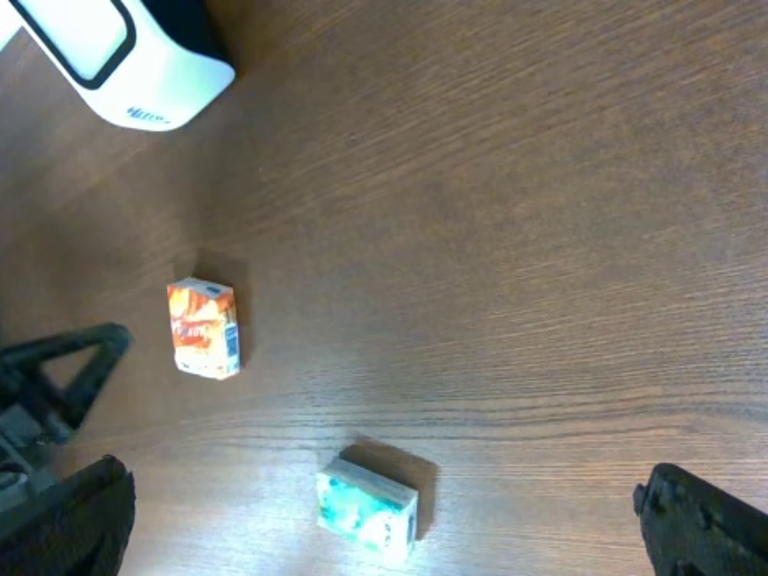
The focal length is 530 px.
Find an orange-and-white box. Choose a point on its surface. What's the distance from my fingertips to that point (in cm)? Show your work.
Where the fingertips would meet: at (384, 489), depth ~ 9.5 cm
Orange-and-white box: at (202, 309), depth ~ 41.0 cm
Forward = object depth - fingertip depth = 41.0 - 9.5 = 31.5 cm
Right of the fingertips ~ -14.1 cm
Down from the fingertips ~ -2.3 cm
Total distance = sqrt(forward**2 + right**2 + down**2) = sqrt(31.5**2 + (-14.1)**2 + (-2.3)**2) = 34.6 cm
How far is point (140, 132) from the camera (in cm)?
42.7
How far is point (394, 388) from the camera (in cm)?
36.8
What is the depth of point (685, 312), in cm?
26.1
